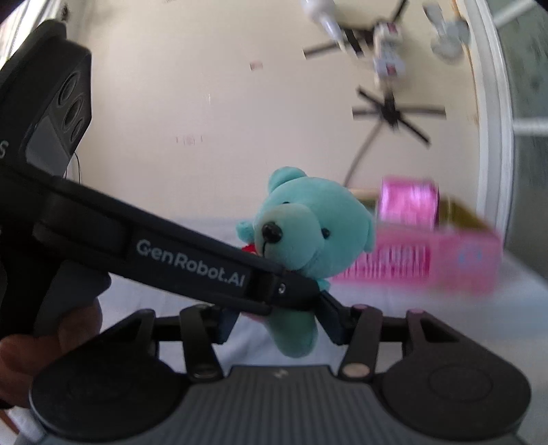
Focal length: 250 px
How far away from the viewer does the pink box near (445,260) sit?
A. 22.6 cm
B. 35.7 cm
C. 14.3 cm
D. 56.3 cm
A
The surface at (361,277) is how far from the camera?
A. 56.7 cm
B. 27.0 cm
B
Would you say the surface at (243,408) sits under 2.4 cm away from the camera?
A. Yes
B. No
B
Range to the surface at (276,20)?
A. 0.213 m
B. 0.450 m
B
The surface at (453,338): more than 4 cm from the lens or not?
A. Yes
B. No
A
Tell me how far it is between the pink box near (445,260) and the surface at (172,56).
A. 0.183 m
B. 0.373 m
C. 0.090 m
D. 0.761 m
D
